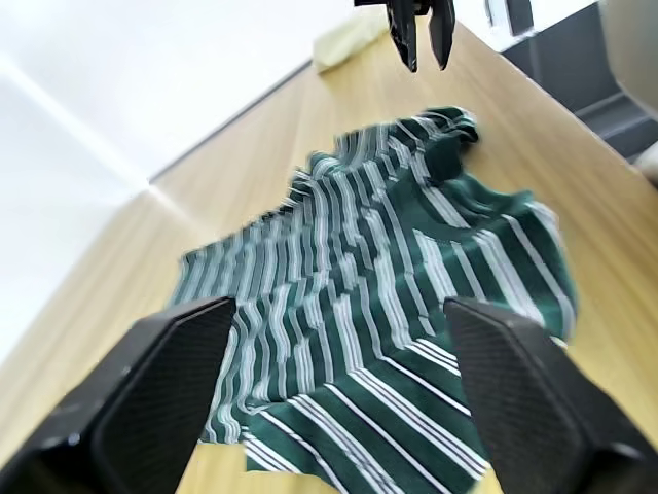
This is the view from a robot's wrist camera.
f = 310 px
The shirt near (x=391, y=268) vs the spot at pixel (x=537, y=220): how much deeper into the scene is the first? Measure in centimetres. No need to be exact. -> 5cm
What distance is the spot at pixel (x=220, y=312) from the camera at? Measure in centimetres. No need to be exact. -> 9cm
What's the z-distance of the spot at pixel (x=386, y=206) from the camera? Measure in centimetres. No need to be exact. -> 27cm
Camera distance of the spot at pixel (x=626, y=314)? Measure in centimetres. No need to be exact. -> 15cm
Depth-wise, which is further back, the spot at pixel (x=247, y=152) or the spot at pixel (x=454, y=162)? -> the spot at pixel (x=247, y=152)
